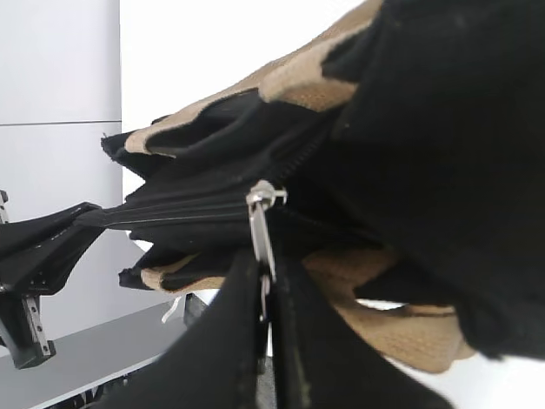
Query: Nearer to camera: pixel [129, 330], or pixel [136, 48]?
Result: pixel [136, 48]
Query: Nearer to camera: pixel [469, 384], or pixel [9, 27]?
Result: pixel [469, 384]
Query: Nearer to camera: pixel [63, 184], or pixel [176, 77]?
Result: pixel [176, 77]
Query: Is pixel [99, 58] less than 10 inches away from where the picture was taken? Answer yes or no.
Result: no
